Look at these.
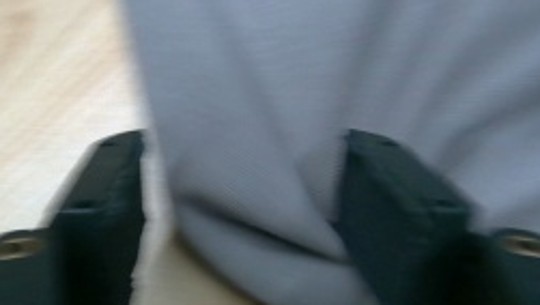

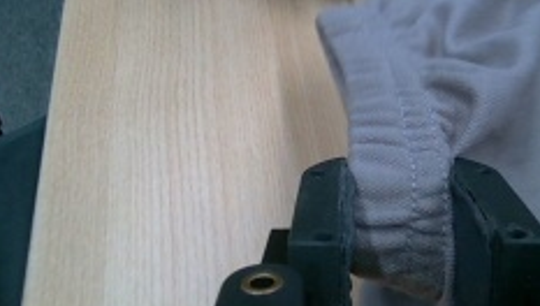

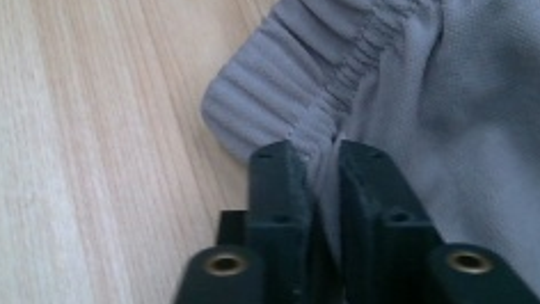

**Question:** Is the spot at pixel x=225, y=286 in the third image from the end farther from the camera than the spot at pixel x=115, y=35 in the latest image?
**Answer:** No.

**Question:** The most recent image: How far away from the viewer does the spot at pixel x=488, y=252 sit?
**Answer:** 71 mm.

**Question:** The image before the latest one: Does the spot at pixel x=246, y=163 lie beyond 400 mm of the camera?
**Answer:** No.

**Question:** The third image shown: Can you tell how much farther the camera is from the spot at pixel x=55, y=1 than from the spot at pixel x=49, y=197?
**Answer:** 24 mm.

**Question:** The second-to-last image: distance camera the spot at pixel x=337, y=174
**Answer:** 97 mm.

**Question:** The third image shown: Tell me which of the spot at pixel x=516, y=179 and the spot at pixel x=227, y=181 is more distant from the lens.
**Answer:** The spot at pixel x=516, y=179.

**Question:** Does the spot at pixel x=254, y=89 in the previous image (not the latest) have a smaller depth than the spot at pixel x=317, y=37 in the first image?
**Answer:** No.

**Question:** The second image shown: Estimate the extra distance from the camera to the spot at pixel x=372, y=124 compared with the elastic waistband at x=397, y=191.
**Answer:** 21 mm.

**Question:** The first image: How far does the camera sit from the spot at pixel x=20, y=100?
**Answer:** 131 mm.

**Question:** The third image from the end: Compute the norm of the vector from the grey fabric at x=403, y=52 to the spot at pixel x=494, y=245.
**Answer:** 60 mm.

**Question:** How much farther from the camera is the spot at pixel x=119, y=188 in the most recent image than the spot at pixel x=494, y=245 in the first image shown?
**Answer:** 43 mm.

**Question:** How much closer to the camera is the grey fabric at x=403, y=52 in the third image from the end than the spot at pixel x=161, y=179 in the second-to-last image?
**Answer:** 56 mm.

